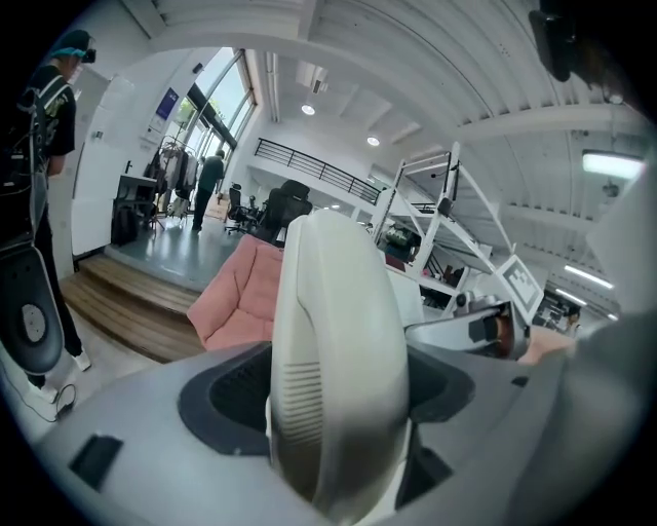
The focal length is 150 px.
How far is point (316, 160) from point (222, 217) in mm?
4509

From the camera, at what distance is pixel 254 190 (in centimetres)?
627.8

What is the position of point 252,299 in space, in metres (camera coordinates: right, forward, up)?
(-0.527, 0.954, -0.252)

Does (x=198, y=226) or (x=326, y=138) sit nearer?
(x=198, y=226)

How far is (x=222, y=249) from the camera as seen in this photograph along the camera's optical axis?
226.6 centimetres

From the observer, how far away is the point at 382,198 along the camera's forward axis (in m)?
6.542

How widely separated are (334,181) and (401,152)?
139.65 inches

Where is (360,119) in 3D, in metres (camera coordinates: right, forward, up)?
(1.274, 5.101, 6.044)

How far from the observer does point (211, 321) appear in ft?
1.956

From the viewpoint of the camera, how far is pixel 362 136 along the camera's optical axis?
5668 millimetres

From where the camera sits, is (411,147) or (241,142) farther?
(411,147)

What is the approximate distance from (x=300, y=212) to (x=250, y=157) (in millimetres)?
6174

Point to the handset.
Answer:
(334, 348)

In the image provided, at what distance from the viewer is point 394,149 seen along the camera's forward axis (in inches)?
231.86

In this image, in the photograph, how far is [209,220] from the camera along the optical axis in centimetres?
383.9

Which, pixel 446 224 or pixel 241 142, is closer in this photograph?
pixel 446 224

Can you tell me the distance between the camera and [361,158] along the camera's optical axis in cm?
612.4

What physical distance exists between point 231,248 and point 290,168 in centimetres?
515.8
